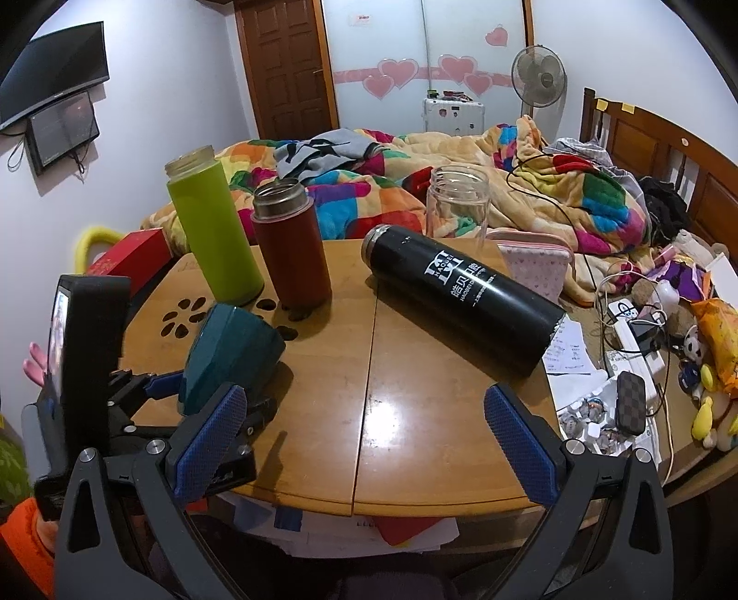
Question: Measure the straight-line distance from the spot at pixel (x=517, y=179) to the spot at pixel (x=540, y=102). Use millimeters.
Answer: My estimate is 1181 millimeters.

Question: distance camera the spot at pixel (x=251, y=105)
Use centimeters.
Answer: Its depth is about 219 centimeters.

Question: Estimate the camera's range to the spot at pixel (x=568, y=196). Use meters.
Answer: 0.56 meters or so.

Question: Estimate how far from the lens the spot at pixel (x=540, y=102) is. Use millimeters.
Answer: 1135 millimeters from the camera.

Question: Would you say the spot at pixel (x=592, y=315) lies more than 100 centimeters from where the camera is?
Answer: No

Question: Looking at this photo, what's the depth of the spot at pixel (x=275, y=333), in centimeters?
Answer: Depth: 21 centimeters.

